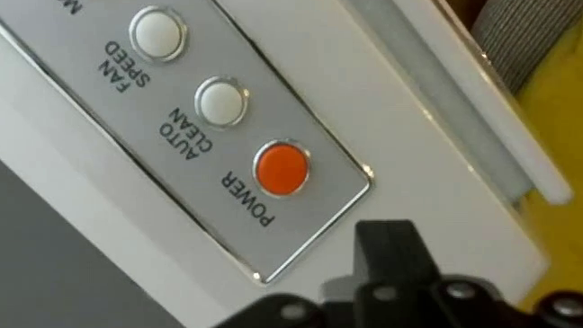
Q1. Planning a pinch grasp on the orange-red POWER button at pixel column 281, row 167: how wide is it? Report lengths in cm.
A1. 1.6 centimeters

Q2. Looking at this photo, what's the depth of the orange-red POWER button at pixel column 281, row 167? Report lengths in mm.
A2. 194 millimeters

